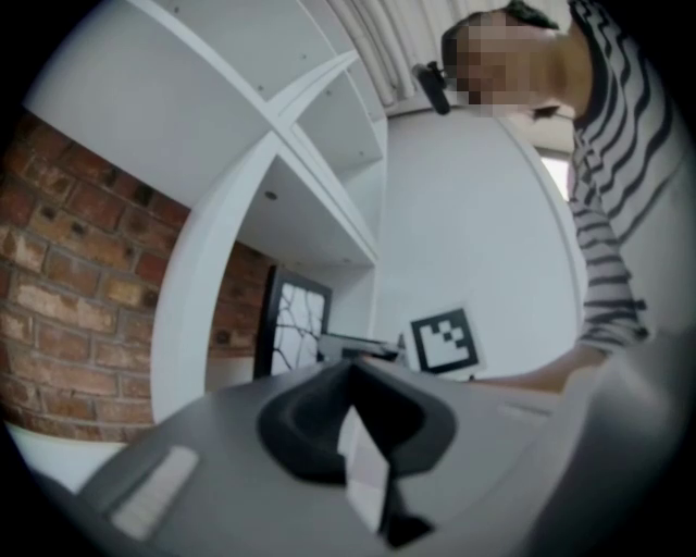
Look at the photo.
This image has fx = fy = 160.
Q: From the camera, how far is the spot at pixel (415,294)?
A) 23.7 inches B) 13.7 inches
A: A
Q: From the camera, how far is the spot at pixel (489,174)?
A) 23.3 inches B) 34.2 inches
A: A
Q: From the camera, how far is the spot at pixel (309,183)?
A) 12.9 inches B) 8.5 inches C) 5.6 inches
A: C
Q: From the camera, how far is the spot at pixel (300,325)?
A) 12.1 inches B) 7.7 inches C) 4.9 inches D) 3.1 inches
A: B
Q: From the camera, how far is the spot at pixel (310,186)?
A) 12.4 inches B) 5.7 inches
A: B
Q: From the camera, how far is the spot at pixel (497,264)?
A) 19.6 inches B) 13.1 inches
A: A
